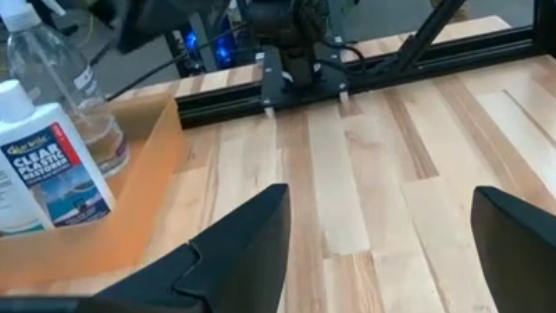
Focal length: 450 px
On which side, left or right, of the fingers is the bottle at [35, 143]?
left
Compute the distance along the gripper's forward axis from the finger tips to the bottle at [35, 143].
27.4 cm
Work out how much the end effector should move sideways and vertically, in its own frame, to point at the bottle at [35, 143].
left by 29.0 cm; down by 9.3 cm
